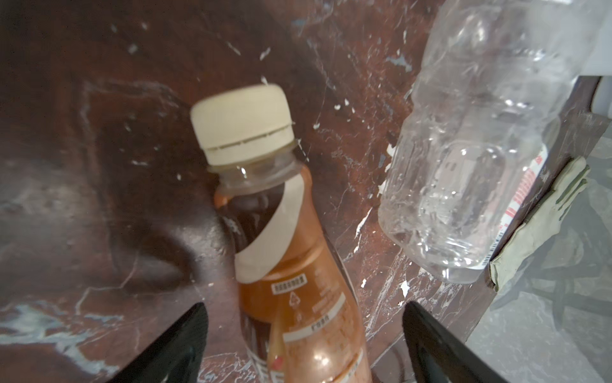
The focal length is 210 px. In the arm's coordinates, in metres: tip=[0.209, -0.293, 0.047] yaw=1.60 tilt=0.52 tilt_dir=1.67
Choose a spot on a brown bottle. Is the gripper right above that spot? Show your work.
Brown bottle: at (300, 317)
Going straight down, the gripper lands at: (303, 315)
Gap right in the picture ≈ -0.006 m
Gap up in the picture ≈ 0.014 m
Picture right, in the arm's axes = (cos(yaw), sin(yaw)) = (cos(1.60), sin(1.60)) = (-0.029, 1.000)
Picture up, in the arm's axes = (-sin(yaw), cos(yaw)) = (-1.000, -0.029)
Move = gap right × picture right + gap up × picture up = -0.006 × (-0.029, 1.000) + 0.014 × (-1.000, -0.029) = (-0.014, -0.006) m
New position = tip + move = (0.209, -0.293) + (-0.014, -0.006) = (0.195, -0.299) m
Distance to move = √((-0.014)² + (-0.006)²) = 0.015 m
Lined up (within 0.02 m)? 0.015 < 0.02, so yes
